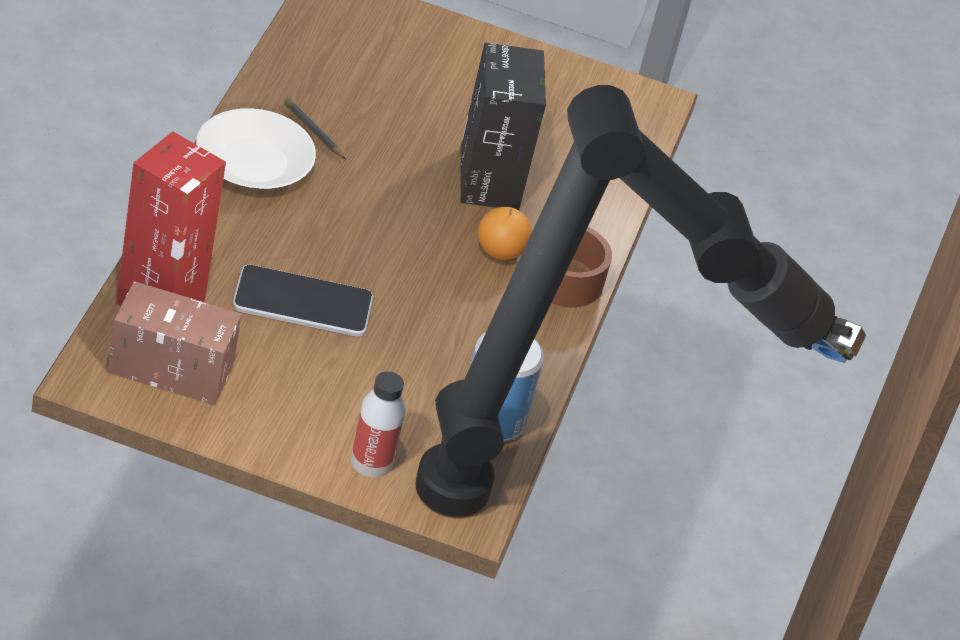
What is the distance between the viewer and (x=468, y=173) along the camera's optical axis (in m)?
3.27

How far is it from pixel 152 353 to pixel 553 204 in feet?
1.72

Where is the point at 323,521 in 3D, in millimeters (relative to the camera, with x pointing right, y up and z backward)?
(-233, -299, -4174)

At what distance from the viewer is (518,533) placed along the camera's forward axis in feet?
13.87

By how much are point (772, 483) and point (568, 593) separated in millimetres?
431

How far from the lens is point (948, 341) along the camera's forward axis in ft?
8.90

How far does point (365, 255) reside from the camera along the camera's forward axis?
10.521 feet

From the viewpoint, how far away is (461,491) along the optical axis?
9.595 ft

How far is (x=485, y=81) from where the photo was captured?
3205 mm

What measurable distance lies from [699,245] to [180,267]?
0.60 meters

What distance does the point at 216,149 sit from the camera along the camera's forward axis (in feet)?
10.76

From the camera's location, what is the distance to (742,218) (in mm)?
2733

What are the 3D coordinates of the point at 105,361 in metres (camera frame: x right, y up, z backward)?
(-0.402, -0.045, -3.015)

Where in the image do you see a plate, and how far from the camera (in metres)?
(258, 147), 3.300 metres

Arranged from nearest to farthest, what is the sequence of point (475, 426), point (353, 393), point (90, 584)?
point (475, 426) < point (353, 393) < point (90, 584)

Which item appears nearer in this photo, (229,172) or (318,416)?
(318,416)

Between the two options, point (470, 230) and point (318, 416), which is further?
point (470, 230)

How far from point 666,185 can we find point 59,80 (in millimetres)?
2310
